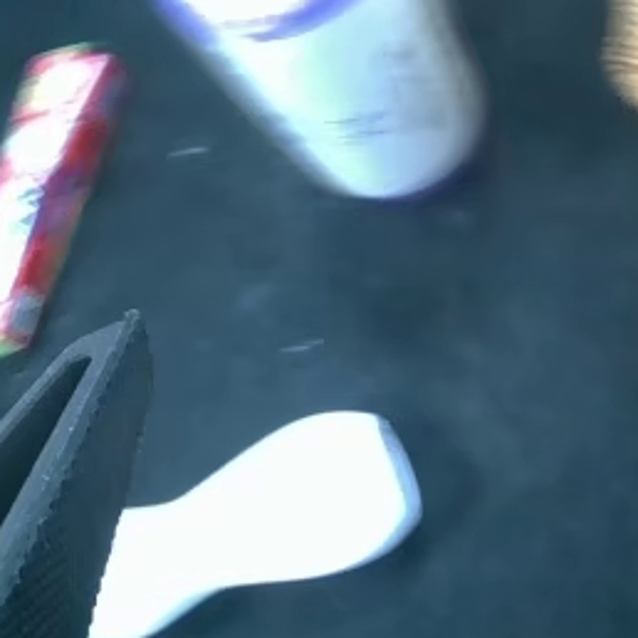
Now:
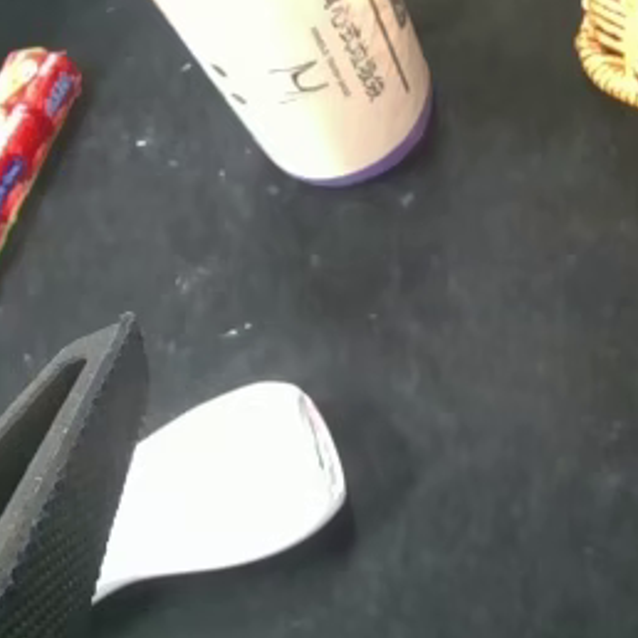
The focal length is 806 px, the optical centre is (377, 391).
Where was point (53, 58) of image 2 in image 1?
[103, 59]
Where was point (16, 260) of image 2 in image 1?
[78, 270]
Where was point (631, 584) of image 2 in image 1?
out of view
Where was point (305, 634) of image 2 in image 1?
[386, 633]
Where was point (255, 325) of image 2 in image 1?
[321, 341]
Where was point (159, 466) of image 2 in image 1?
[239, 483]
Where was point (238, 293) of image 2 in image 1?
[302, 309]
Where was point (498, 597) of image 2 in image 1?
[560, 603]
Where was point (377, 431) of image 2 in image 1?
[443, 448]
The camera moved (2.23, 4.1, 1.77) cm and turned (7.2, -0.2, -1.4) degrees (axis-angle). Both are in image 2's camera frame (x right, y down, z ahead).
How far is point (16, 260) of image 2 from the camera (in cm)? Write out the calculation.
Match in image 1: (78, 270)
Lens distortion: small
With the camera's turn undone = (78, 270) rotated by (-7.2, 0.2, 1.4) degrees = (86, 365)
Parallax in y = 365 - 260 = 105 px
Pixels from centre = 365 - 391 = -26 px
Depth = (focal length * move down - pixels from centre * move ahead) / parallax = (806 * 4.1 - (-26) * 1.77) / 105 = (3304.6 - (-46.02)) / 105 = 3350.62 / 105 = 31.9 cm
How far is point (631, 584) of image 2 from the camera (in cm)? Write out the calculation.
Match in image 1: out of view, so can't triangulate
Depth by eye ≈ 20.8 cm
